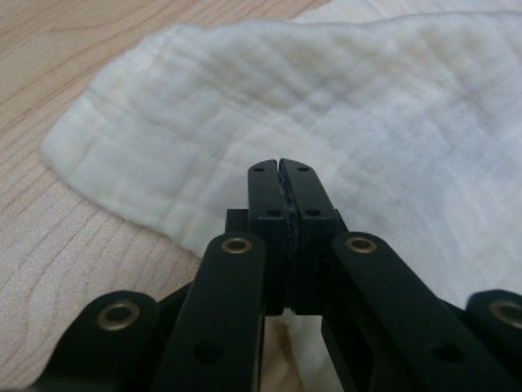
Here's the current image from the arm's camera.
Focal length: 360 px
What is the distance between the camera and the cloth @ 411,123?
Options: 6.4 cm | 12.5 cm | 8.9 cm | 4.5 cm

12.5 cm

